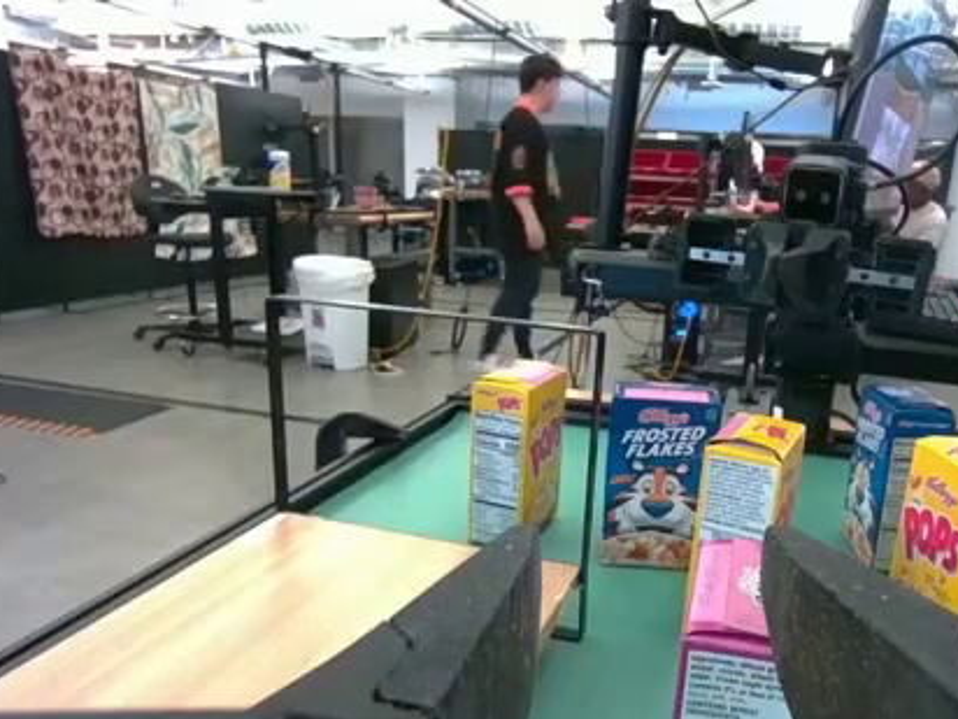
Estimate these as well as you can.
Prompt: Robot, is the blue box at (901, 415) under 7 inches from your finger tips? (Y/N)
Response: N

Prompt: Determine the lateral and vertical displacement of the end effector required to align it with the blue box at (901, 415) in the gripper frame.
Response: right by 7.7 inches / down by 4.2 inches

